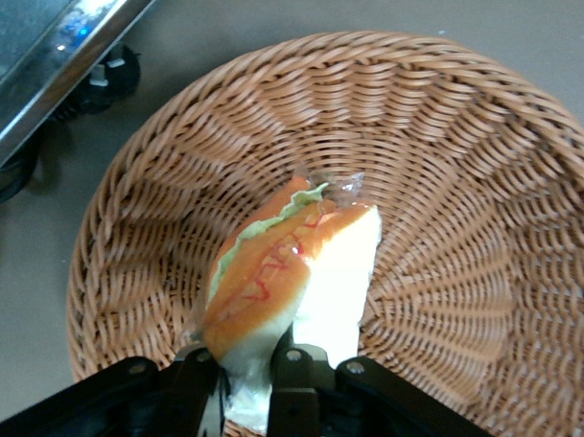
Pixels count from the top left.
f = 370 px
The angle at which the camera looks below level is 82 degrees.
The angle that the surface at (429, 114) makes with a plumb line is 31 degrees.
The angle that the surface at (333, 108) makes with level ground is 61 degrees.
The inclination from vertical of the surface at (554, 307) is 31 degrees.
